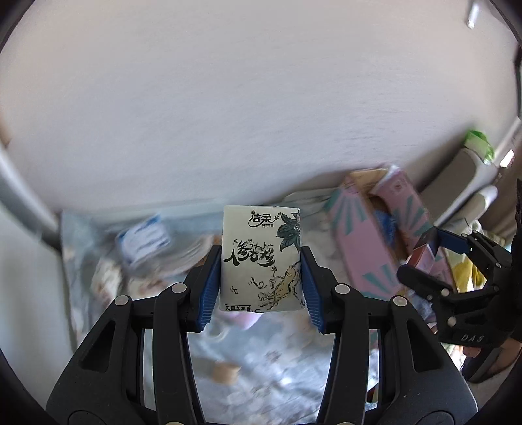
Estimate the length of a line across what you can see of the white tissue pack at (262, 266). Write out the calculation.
Actual size ~ 6.1 cm
Edges: (262, 313), (264, 206)
Apparent size = sqrt((264 - 262)**2 + (313 - 206)**2) = 107 px
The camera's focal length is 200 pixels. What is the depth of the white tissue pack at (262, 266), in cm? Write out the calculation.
Distance from the camera = focal length * actual size / apparent size = 200 * 6.1 / 107 = 11.4 cm
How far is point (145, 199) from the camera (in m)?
0.27
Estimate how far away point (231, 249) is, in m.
0.11
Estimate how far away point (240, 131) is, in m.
0.22
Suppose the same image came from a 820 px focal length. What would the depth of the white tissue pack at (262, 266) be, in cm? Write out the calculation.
Distance from the camera = focal length * actual size / apparent size = 820 * 6.1 / 107 = 46.7 cm
